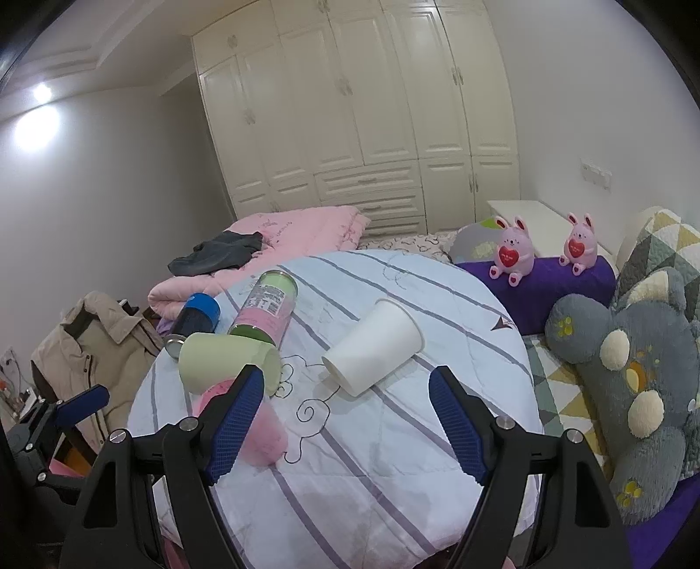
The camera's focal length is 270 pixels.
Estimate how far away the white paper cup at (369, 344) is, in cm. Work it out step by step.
Actual size ~ 5.7 cm
Endpoints: (355, 324), (390, 372)
Size in the image = sqrt((390 - 355)**2 + (372 - 324)**2) = 59 px
Distance = focal length * actual size / size in the image = 270 * 5.7 / 59 = 26.1 cm
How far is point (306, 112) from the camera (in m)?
1.598
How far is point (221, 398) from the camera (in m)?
0.085
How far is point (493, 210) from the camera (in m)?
1.329
